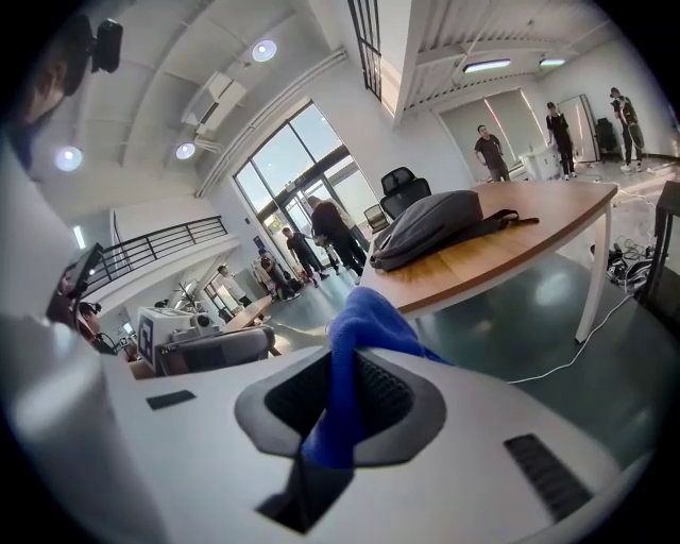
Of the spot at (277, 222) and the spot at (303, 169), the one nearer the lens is the spot at (303, 169).
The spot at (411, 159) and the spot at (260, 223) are 4.84 metres apart.
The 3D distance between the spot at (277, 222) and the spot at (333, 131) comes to 3.17 metres.
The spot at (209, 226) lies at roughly 4.49 metres from the camera.
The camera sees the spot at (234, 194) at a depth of 4.54 metres.
